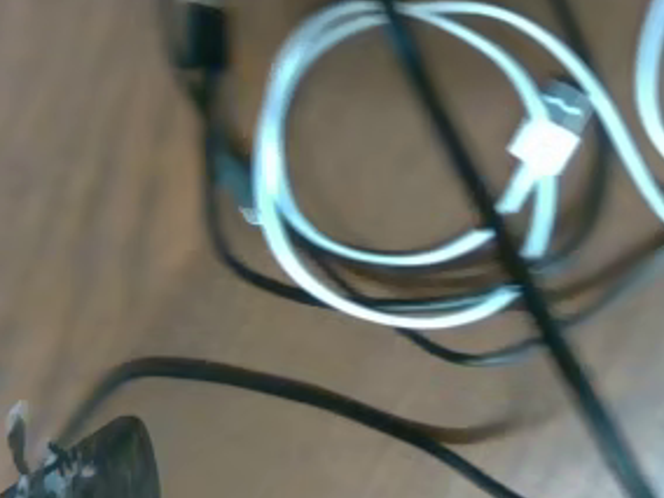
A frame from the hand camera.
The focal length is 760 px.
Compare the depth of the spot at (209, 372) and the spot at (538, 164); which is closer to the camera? The spot at (538, 164)
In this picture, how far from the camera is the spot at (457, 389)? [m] About 0.239 metres
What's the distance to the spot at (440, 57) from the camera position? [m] About 0.233 metres
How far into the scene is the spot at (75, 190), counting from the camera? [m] About 0.289 metres
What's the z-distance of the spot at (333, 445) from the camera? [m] About 0.257 metres
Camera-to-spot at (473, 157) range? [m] About 0.232 metres
